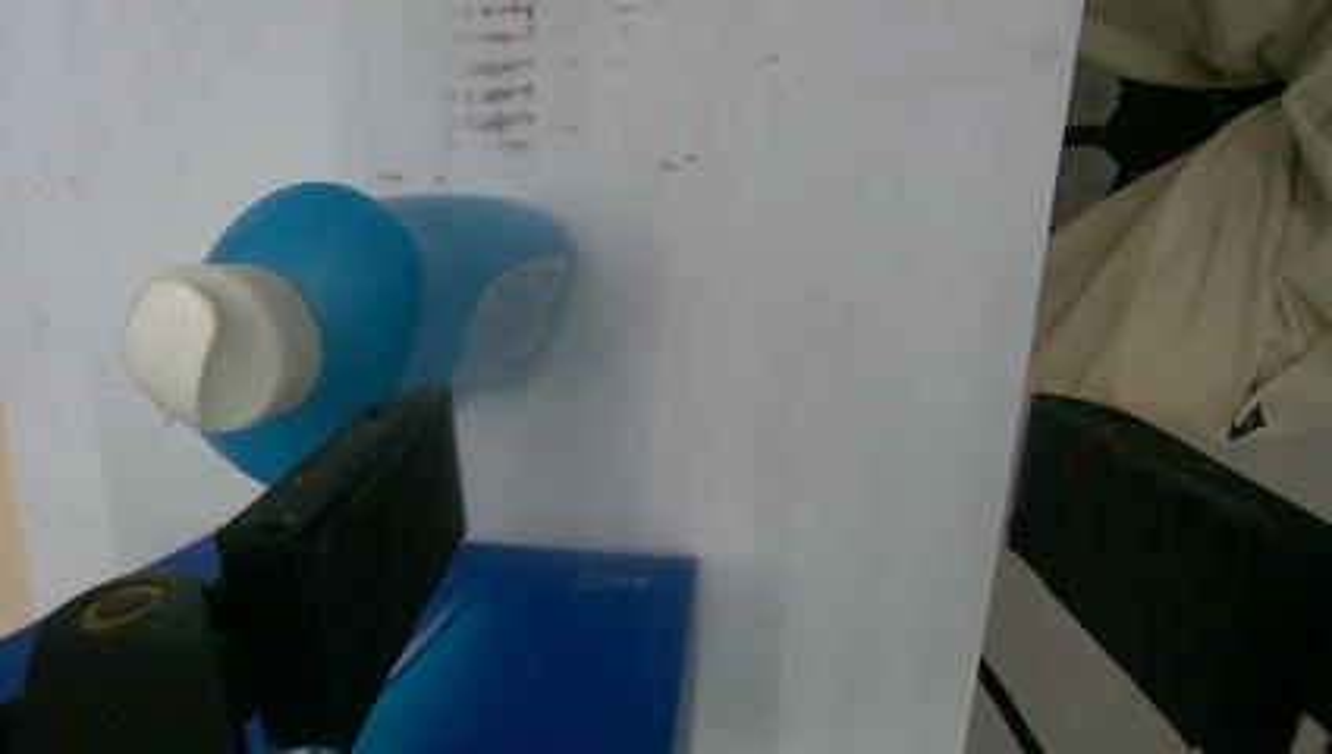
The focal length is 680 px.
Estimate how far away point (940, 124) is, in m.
0.29
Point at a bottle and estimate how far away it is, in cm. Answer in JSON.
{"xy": [359, 300], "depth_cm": 14.9}
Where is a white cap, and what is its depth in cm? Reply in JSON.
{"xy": [218, 350], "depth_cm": 12.3}
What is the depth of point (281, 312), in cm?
13.1
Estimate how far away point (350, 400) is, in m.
0.15
